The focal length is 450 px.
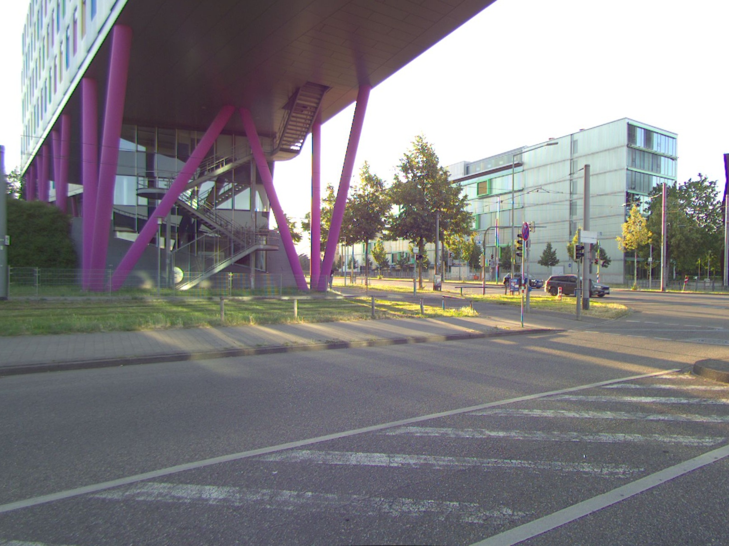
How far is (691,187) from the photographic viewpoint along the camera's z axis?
216 feet

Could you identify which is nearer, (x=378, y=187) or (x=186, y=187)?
(x=186, y=187)

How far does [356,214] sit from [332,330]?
122 feet

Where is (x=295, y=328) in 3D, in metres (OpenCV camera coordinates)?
(-1.74, 1.37, 11.61)

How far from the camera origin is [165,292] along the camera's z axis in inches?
963

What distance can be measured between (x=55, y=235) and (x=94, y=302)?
1591 centimetres

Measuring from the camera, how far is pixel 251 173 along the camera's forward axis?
3328 centimetres

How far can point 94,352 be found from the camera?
27.4ft

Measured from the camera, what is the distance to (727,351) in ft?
25.7

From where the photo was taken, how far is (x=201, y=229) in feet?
117

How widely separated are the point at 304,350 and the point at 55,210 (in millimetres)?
32590

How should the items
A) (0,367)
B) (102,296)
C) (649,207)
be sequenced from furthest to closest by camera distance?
(649,207) → (102,296) → (0,367)

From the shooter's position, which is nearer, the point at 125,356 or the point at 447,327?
the point at 125,356

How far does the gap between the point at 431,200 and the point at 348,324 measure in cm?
2685

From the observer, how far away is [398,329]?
12.1 meters

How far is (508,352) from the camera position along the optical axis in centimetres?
891

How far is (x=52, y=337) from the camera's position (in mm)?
9715

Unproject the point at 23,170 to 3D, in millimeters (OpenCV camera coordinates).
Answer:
(-38198, -11089, 53405)

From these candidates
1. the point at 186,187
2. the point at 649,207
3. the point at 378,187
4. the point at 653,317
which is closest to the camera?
the point at 653,317

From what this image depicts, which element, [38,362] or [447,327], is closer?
[38,362]

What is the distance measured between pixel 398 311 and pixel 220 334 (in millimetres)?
6889

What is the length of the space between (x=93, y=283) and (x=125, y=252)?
8.95 feet

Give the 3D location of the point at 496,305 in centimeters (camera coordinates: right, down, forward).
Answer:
(631, 148, 2097)
